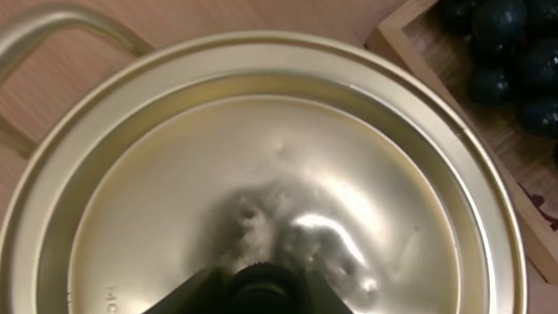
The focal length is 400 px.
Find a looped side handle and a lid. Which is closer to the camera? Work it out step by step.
Looped side handle: pixel (25, 33), depth ~ 10.4 cm
Lid: pixel (233, 151), depth ~ 12.8 cm
Compare the depths: 10.4 < 12.8
Closer: looped side handle
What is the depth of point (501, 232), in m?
0.131
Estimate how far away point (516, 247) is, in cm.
13.1
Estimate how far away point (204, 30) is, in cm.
19.6
